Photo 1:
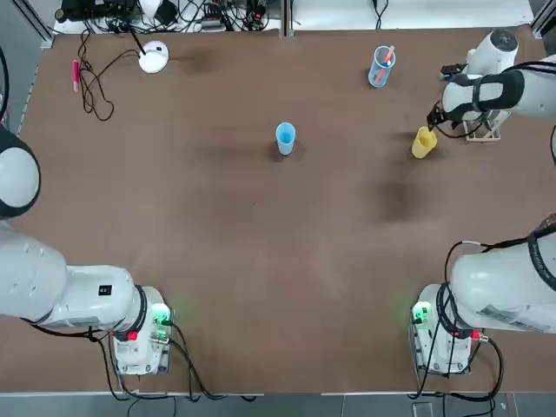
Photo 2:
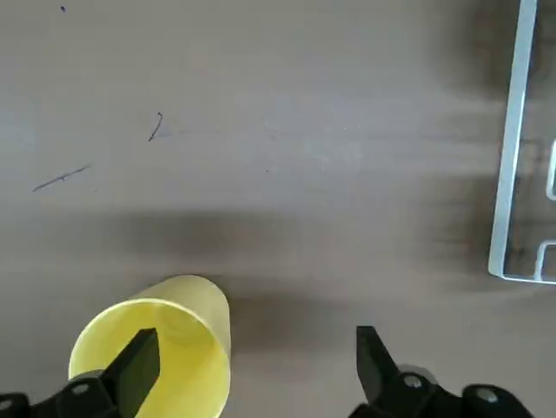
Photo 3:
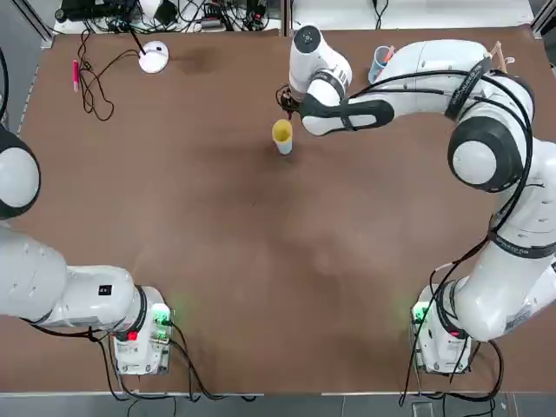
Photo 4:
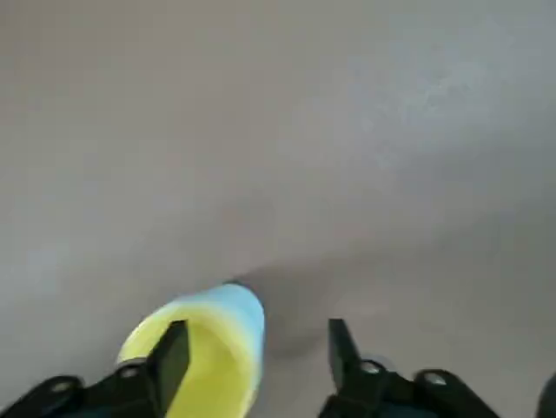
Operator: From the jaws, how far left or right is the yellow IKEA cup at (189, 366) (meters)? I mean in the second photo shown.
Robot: left by 0.049
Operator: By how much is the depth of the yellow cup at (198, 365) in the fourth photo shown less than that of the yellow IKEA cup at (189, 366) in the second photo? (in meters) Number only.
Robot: 0.043
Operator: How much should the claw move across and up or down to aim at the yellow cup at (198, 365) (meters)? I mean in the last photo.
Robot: left by 0.033; down by 0.026
